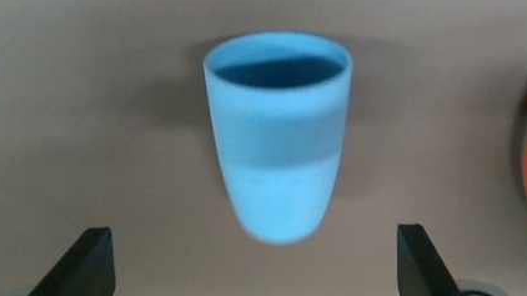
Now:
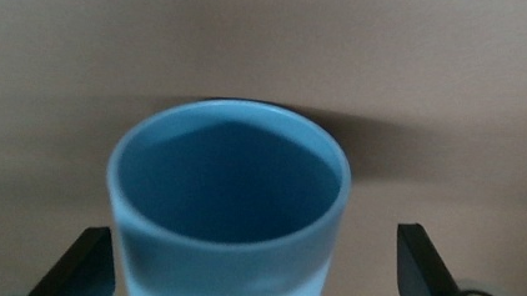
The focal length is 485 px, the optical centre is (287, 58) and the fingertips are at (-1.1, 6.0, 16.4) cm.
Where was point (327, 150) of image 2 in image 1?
[335, 56]
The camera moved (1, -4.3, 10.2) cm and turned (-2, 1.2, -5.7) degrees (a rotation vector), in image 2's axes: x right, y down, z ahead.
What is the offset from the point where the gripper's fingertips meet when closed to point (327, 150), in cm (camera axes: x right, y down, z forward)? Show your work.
Match in image 1: (335, 56)
Lens distortion: small
Corrected for the turn = (335, 56) rotated by (2, -1.2, 5.7) degrees = (326, 43)
Disparity in y = 43 - 150 = -107 px
Pixels from centre = 43 - 58 = -15 px
Depth = (focal length · move down - pixels from centre · move ahead) / disparity = (485 · (-4.3) - (-15) · 10.2) / (-107) = (-2085.5 - (-153)) / (-107) = -1932.5 / (-107) = 18.1 cm
Right of the camera = (x - centre x) · depth / focal length = (327 - 287) · 18.1 / 485 = 1.5 cm
Down from the camera = (y - centre y) · depth / focal length = (150 - 58) · 18.1 / 485 = 3.4 cm
From the fingertips = (right, down, depth) - fingertips = (1.5, 3.4, 18.1) - (-1.1, 6.0, 16.4) = (2.6, -2.6, 1.7) cm
Between the fingers? no
